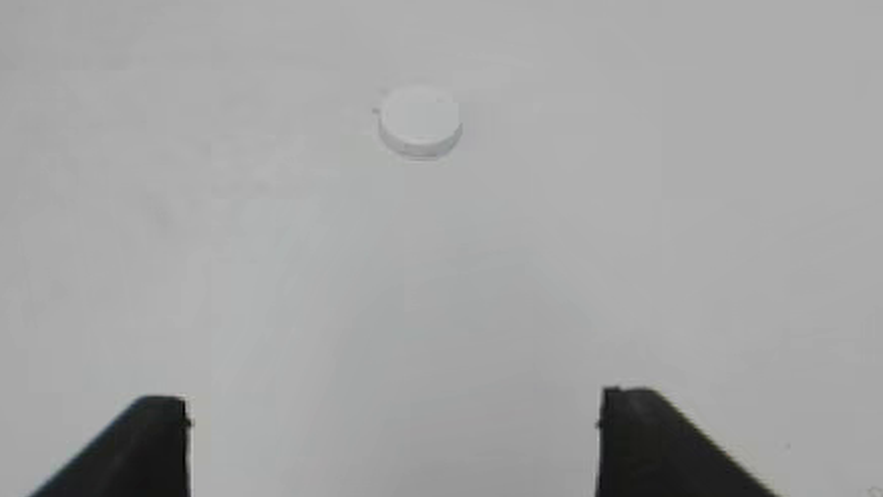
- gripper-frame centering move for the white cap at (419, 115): 0.016 m right, 0.060 m down.
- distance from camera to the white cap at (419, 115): 0.472 m.
